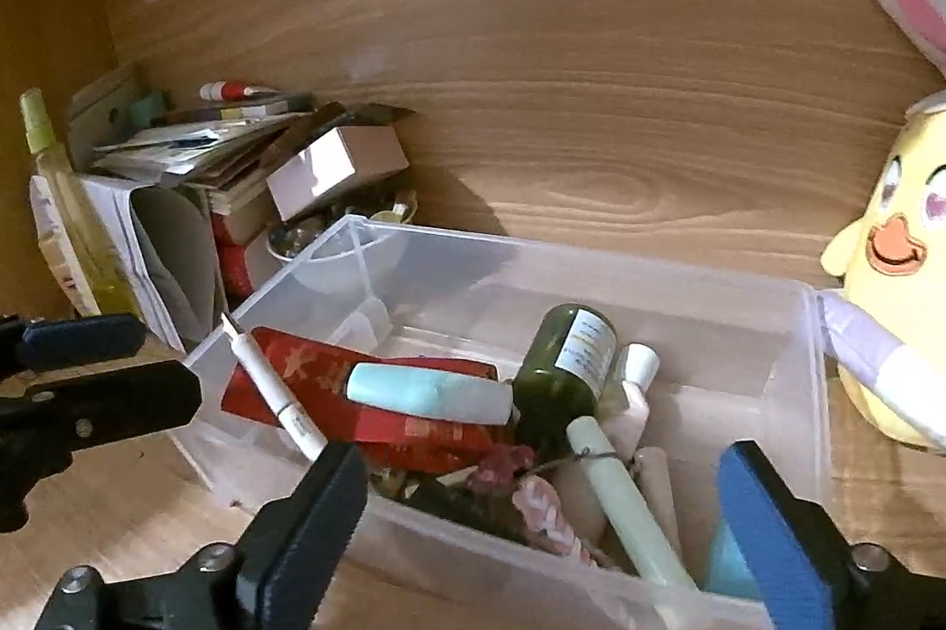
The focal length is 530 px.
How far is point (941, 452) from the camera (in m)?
0.222
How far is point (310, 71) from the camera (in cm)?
34.9
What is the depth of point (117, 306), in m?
0.322
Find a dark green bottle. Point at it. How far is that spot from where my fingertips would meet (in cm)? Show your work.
Where the fingertips would meet: pixel (543, 459), depth ≈ 12.9 cm
Dark green bottle: pixel (559, 379), depth ≈ 23.5 cm
Forward = object depth - fingertip depth = 23.5 - 12.9 = 10.6 cm
Right of the fingertips ≈ 0.8 cm
Down from the fingertips ≈ -0.7 cm
Total distance = √(forward² + right² + down²) = √(10.6² + 0.8² + (-0.7)²) = 10.7 cm
